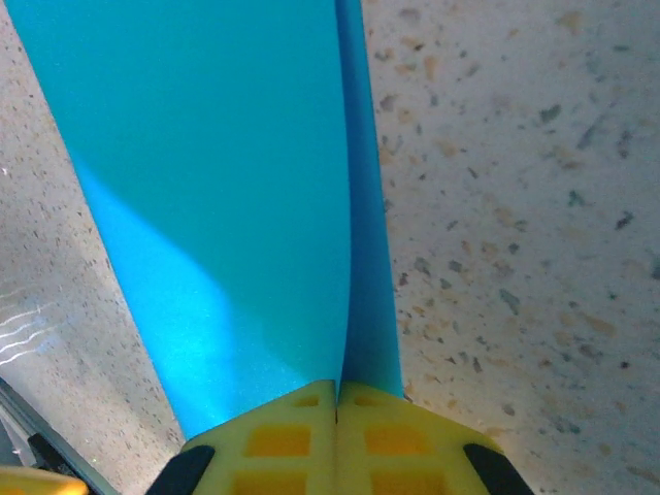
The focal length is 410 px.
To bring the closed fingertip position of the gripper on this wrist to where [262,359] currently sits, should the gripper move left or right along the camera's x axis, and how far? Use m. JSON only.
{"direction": "left", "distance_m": 0.020}

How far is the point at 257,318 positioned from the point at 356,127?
2.20 inches

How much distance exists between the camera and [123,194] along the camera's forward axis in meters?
0.122

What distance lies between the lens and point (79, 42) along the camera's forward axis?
0.355ft

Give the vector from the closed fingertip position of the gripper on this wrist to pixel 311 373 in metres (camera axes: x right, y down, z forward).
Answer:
(-0.006, -0.005, 0.004)

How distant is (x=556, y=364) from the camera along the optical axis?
0.062 metres

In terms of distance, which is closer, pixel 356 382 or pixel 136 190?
pixel 356 382

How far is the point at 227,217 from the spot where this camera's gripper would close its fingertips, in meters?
0.050

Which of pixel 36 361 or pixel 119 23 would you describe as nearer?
pixel 119 23

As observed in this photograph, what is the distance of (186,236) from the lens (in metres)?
0.109

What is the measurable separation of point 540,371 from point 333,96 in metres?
0.056

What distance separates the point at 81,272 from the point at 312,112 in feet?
0.498

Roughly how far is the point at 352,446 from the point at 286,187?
0.048 metres

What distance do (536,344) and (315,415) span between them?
0.040m

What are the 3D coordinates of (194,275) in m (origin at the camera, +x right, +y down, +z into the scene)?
(-0.038, 0.007, 0.113)

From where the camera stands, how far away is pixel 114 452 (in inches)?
9.76

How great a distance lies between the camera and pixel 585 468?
0.065 meters

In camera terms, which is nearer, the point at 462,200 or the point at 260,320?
the point at 462,200

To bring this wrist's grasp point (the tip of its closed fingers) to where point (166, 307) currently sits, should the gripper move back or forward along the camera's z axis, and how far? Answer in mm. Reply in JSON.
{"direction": "forward", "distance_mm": 37}

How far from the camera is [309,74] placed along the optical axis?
0.068m

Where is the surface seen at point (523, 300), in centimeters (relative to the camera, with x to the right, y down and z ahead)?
(2.9, 0.8, 6.2)

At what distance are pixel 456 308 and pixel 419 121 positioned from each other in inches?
1.25

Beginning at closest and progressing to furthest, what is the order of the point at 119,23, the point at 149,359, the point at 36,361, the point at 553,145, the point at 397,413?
the point at 553,145 → the point at 397,413 → the point at 119,23 → the point at 149,359 → the point at 36,361

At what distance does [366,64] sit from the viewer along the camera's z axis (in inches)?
2.51

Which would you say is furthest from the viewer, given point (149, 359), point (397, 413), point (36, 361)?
point (36, 361)

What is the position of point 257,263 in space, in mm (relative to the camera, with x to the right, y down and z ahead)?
(-17, 3, 94)

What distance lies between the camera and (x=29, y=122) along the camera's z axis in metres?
0.153
